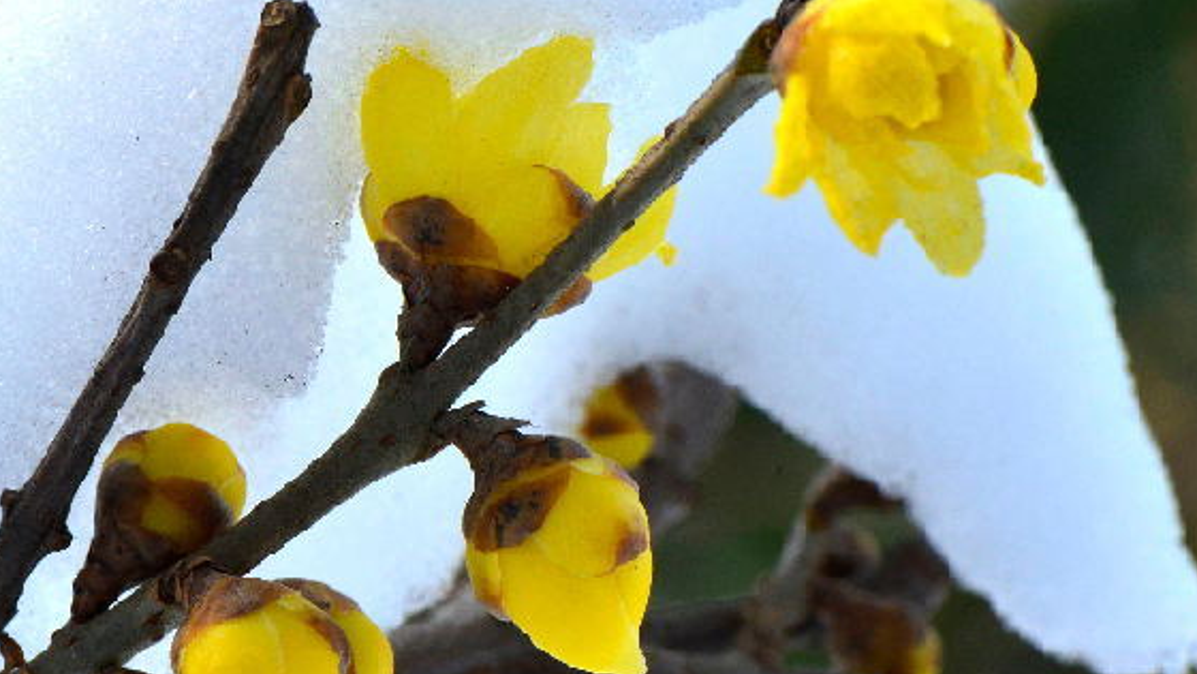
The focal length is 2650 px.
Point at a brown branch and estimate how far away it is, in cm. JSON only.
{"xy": [381, 420], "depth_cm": 17.1}
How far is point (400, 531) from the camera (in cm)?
21.2
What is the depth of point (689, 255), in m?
0.233
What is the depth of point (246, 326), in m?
0.184
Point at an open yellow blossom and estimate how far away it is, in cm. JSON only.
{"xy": [490, 172], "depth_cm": 16.8}
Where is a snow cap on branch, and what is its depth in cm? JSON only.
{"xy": [300, 304], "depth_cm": 18.3}
